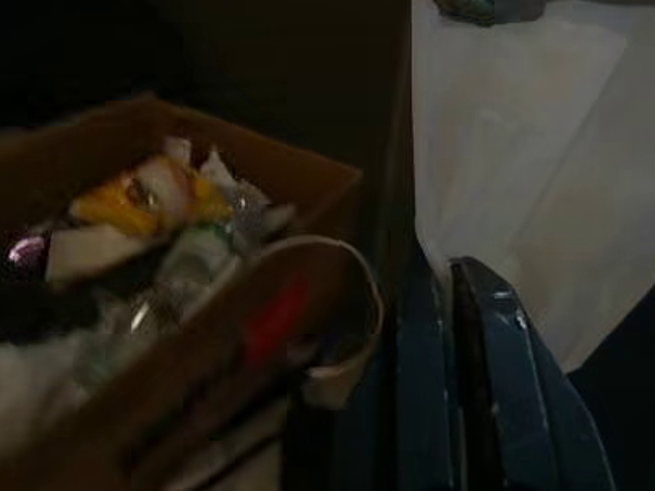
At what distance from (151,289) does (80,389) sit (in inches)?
3.75

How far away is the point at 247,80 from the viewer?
0.86m

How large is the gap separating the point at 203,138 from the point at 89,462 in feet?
1.29

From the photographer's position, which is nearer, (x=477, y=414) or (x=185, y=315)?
(x=477, y=414)

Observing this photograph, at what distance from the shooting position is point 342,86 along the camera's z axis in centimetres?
86.1

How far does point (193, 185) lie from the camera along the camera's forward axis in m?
0.58

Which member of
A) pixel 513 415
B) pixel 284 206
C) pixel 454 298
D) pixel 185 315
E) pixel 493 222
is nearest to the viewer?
pixel 513 415

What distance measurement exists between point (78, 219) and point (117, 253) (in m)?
0.05

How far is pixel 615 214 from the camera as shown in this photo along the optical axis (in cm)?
12.7

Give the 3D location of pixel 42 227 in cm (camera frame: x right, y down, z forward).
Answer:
(-25.6, -1.8, 62.8)

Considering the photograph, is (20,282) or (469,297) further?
(20,282)

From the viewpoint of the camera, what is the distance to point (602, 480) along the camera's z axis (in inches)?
2.65

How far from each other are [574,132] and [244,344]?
46.1cm

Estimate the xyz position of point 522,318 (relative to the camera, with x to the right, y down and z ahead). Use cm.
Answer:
(2.4, 0.9, 8.1)

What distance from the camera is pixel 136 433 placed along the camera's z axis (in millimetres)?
476

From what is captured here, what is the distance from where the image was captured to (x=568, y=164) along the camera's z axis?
12.7 cm

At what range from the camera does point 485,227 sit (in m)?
0.12
